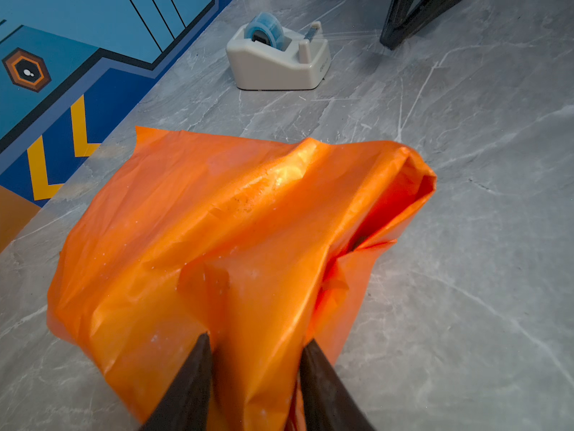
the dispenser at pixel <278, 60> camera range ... 26.5 cm
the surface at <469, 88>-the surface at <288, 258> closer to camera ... the surface at <288, 258>
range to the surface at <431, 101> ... 22.7 cm
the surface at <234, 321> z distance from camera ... 8.1 cm
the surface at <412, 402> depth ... 13.6 cm
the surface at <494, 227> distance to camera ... 16.8 cm
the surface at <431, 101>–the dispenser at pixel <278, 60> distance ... 15.5 cm
